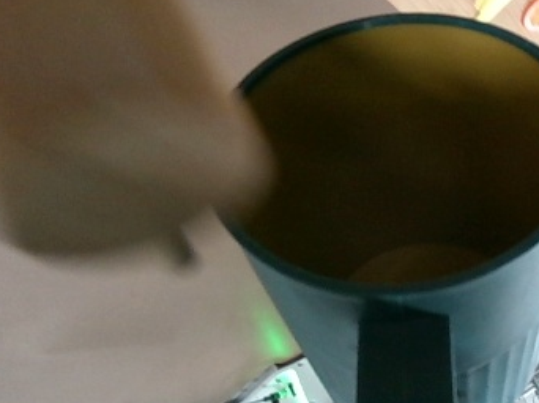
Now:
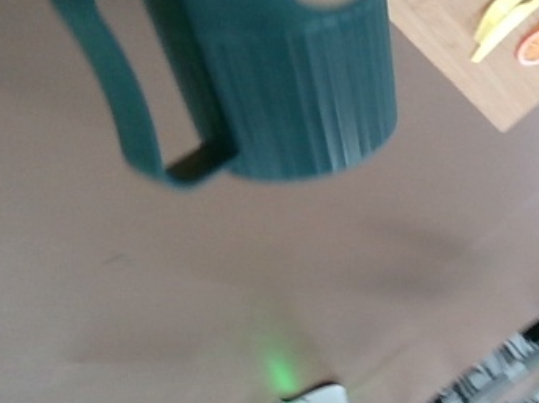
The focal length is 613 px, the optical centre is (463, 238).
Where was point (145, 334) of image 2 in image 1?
[121, 321]
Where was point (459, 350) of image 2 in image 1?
hidden
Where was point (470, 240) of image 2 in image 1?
hidden
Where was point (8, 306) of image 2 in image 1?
out of view
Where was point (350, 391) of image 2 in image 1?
hidden
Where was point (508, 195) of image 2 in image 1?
hidden
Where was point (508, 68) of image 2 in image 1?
hidden
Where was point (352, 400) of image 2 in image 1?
hidden
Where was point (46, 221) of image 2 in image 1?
out of view
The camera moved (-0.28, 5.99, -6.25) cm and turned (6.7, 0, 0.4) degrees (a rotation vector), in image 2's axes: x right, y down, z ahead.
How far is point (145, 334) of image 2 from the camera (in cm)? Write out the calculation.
In image 1: (121, 321)
Lens distortion: small
With the camera's turn undone = (121, 321) rotated by (-6.7, 0, -0.4) degrees = (114, 398)
Parallax in y = 398 - 334 = 64 px
Pixels from centre = 398 - 238 = 160 px
Depth = (focal length * move down - pixels from centre * move ahead) / parallax = (613 * 5.99 - 160 * (-6.25)) / 64 = (3671.87 - (-1000)) / 64 = 4671.87 / 64 = 73.0 cm
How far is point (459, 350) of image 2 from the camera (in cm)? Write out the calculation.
In image 1: hidden, so can't triangulate
Estimated depth ≈ 159.3 cm
